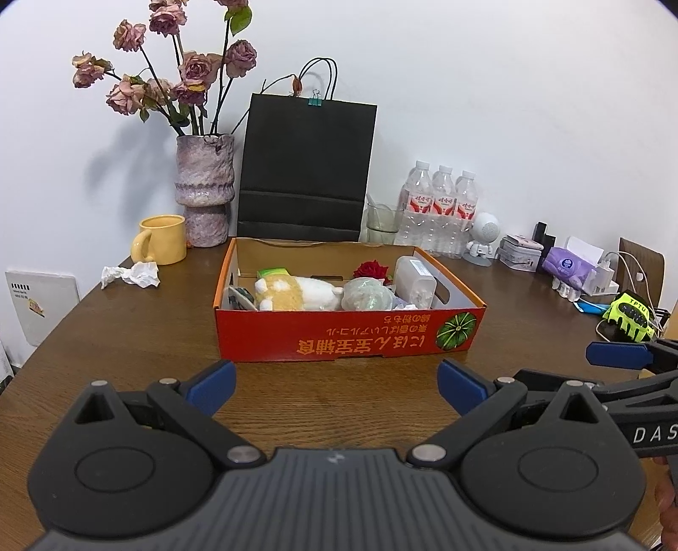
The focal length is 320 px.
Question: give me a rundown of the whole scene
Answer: A brown wooden table against a pale wall holds an open red cardboard box with a plush toy, a red flower and a clear container among the things inside. Behind and around it are a vase of dried-looking pink flowers, a black paper bag, a yellow mug, water bottles and some clutter on the right. Dark gripper parts with blue pads fill the foreground.

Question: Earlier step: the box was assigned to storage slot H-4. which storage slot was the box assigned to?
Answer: It was assigned to slot H-4.

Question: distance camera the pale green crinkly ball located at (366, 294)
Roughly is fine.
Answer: ~39 centimeters.

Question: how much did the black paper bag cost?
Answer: The photo doesn't show what the bag cost.

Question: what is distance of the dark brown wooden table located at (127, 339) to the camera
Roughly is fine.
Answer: ~33 centimeters.

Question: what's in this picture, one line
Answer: A gripper with blue-tipped jaws faces an open box of mixed items on a wooden table, with flowers, a black bag and bottles behind it.

